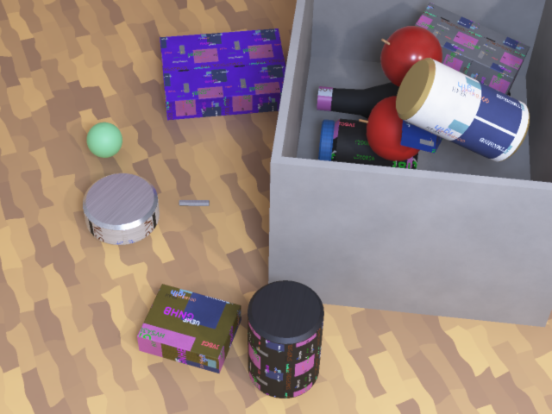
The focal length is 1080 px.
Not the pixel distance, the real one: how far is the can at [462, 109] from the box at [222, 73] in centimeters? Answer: 40 cm
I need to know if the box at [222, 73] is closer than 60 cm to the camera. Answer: no
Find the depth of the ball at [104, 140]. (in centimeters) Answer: 128 cm
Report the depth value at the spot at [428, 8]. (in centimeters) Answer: 127 cm
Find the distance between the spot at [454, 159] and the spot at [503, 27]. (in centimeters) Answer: 18 cm
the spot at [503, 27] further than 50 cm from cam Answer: yes
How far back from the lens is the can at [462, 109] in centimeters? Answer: 105 cm
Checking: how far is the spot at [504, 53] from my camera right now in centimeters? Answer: 124 cm
